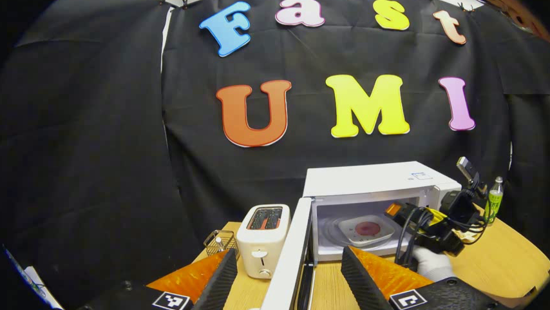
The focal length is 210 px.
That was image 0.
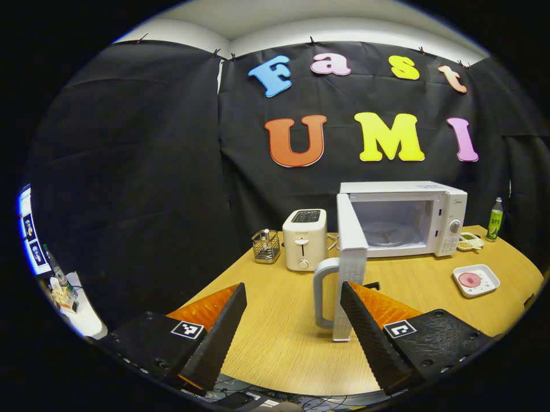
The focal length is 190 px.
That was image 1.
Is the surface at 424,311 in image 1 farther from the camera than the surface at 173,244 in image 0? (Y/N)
N.

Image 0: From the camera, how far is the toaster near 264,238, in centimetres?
40.8 centimetres.

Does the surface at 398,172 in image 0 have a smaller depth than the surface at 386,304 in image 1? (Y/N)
N.

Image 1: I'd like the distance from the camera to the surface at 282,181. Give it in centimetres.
84.7 centimetres.

